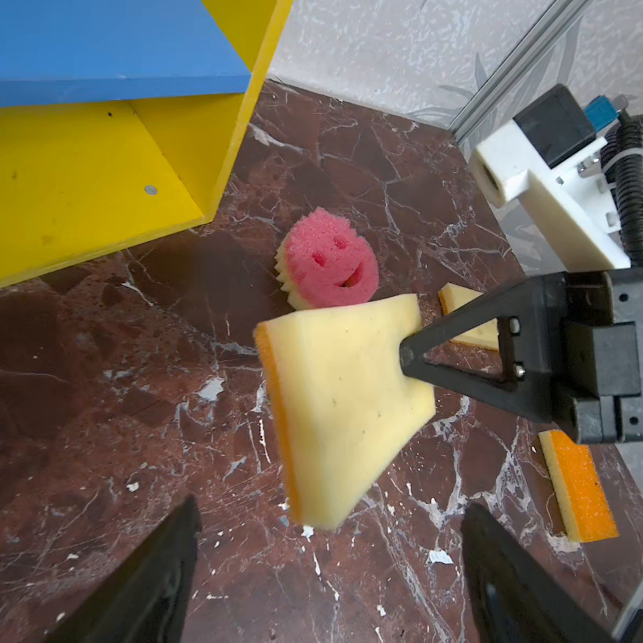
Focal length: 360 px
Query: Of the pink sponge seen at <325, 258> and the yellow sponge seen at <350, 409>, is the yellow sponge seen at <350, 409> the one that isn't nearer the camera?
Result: no
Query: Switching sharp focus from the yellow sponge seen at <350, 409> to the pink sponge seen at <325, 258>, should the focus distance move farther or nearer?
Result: farther
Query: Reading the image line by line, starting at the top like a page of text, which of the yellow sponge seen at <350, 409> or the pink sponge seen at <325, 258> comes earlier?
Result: the pink sponge
